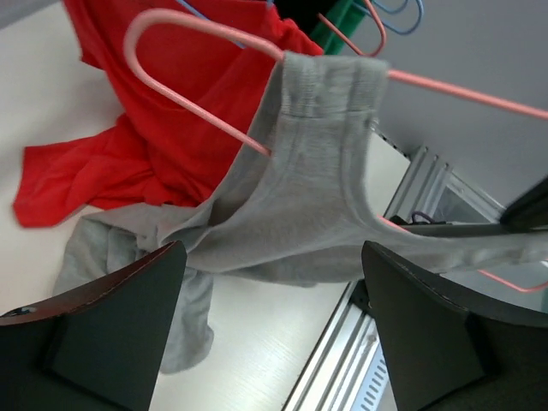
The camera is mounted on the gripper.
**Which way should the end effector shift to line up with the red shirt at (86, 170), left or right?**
left

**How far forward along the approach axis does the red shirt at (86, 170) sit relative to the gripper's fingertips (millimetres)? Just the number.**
257

